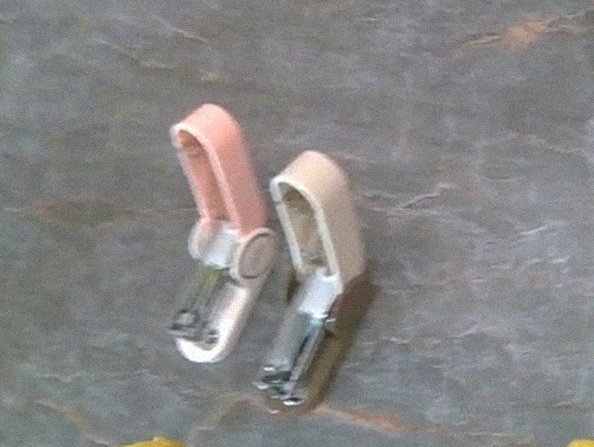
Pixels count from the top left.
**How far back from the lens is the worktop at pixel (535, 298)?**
roughly 23.7 cm

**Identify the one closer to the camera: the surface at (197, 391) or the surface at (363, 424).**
the surface at (363, 424)

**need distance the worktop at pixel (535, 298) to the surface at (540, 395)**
roughly 3.5 cm

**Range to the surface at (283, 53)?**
roughly 32.5 cm

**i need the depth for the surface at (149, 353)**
roughly 31.9 cm

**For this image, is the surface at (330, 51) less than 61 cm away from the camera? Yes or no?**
yes

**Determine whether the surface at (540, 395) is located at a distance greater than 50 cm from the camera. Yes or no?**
no

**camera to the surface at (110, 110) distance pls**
roughly 37.3 cm

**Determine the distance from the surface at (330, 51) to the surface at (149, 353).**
roughly 16.5 cm

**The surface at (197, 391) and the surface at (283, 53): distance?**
roughly 16.4 cm

